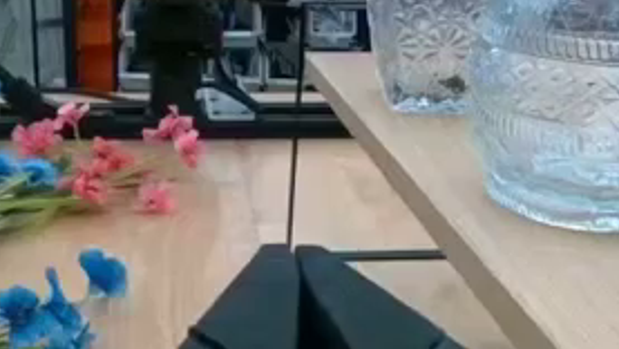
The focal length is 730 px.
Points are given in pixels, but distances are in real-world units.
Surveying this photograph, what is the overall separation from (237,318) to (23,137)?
0.634m

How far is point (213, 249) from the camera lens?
1.706 ft

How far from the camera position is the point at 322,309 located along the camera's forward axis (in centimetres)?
8.3

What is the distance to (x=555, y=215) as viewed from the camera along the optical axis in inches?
9.00

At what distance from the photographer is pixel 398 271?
0.511m

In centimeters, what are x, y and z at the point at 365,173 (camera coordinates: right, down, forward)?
(4.9, -0.2, 68.5)

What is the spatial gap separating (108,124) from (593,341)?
62.0 cm

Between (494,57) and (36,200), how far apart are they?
40.6cm

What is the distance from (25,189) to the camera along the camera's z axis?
1.780 ft

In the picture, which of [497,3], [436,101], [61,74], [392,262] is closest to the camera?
[497,3]

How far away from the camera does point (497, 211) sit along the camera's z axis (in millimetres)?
238

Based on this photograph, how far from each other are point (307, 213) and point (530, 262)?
15.37 inches

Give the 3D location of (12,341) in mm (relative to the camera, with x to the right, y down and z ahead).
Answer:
(-157, 88, 364)

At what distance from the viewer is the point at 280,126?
0.761m

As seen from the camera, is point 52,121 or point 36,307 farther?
point 52,121

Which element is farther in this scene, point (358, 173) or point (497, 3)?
point (358, 173)

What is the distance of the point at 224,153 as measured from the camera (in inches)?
27.78

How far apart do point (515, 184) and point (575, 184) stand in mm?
20

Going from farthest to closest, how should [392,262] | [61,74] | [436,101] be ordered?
[61,74], [392,262], [436,101]

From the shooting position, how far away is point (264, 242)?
53.8 centimetres

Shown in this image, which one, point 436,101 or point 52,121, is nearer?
point 436,101

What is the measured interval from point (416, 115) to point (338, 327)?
10.19 inches

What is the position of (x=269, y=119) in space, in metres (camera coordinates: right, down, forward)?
(-0.045, -0.058, 0.761)
